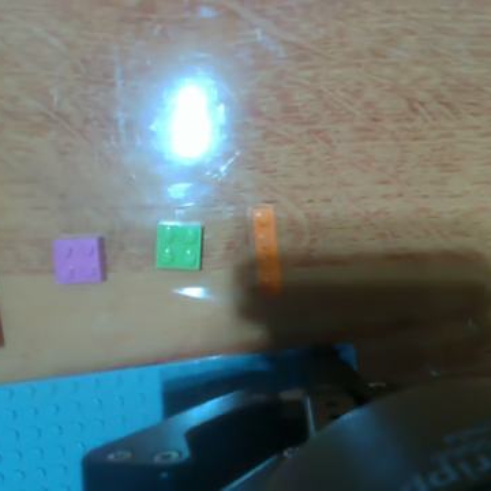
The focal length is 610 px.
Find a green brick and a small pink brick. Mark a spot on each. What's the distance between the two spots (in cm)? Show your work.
Green brick: at (177, 237), depth ~ 22.5 cm
Small pink brick: at (78, 253), depth ~ 22.3 cm
Difference in the image plane ~ 3.6 cm
Depth difference = 22.5 - 22.3 = 0.2 cm
Total distance = sqrt(difference in the image plane**2 + depth difference**2) = sqrt(3.6**2 + 0.2**2) = 3.6 cm
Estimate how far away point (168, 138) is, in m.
0.23
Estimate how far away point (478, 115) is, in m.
0.23
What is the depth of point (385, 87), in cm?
22.9
